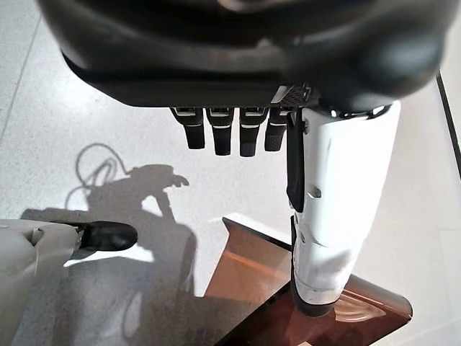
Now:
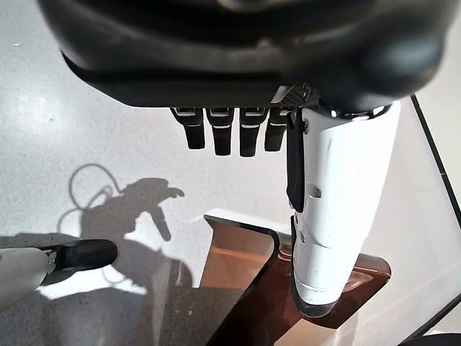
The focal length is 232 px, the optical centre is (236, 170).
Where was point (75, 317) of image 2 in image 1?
[88, 295]
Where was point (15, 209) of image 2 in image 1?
[50, 181]
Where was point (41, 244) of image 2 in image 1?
[68, 220]
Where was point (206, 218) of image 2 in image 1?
[224, 221]
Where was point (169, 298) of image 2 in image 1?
[177, 293]
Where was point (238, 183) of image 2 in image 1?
[260, 191]
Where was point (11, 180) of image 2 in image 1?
[51, 153]
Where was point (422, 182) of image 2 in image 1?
[448, 221]
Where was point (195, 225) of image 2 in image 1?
[213, 225]
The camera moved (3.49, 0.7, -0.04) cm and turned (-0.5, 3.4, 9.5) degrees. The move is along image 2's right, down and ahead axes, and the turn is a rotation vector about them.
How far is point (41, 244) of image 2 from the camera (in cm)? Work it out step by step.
Match in image 1: (68, 220)
Lens distortion: small
Without the rotation = (68, 220) rotated by (0.5, -3.4, -9.5) degrees = (58, 249)
Parallax in x = 58 - 41 = 17 px
Pixels from centre = 58 - 236 = -178 px
Depth = (focal length * move right - pixels from centre * move ahead) / parallax = (232 * 3.49 - (-178) * (-0.04)) / 17 = (809.68 - 7.12) / 17 = 802.56 / 17 = 47.2 cm
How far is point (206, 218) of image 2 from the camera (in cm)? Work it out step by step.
Match in image 1: (224, 221)
Lens distortion: small
Without the rotation = (224, 221) rotated by (0.5, -3.4, -9.5) degrees = (219, 221)
Parallax in x = 219 - 206 = 13 px
Pixels from centre = 219 - 236 = -17 px
Depth = (focal length * move right - pixels from centre * move ahead) / parallax = (232 * 3.49 - (-17) * (-0.04)) / 13 = (809.68 - 0.68) / 13 = 809 / 13 = 62.2 cm
